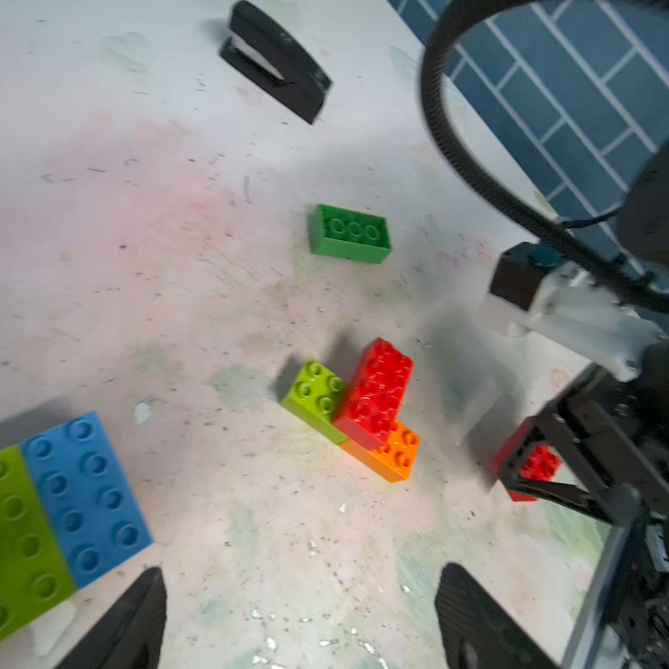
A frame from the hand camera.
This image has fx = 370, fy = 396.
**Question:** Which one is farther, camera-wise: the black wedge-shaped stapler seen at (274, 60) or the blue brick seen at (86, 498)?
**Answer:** black wedge-shaped stapler

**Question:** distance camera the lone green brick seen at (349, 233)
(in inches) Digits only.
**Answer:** 11.8

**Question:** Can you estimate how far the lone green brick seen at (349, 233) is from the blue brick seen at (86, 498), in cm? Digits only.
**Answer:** 24.1

